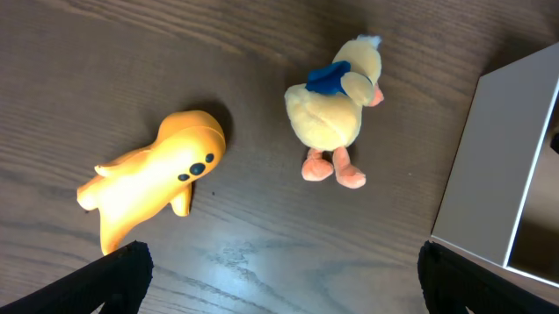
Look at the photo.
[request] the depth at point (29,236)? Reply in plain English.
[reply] Roughly 30.3 centimetres from the viewpoint.
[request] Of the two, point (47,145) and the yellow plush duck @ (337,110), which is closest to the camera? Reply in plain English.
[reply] The yellow plush duck @ (337,110).
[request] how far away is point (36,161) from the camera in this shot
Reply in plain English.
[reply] Estimated at 30.6 centimetres.
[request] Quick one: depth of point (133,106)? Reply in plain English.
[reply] I'd say 30.9 centimetres.
